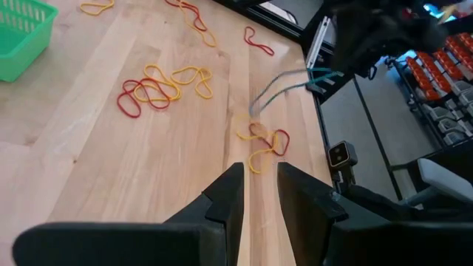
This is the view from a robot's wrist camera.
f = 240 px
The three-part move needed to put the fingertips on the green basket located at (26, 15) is 29.2 cm to the left, 9.8 cm up and 25.4 cm forward.
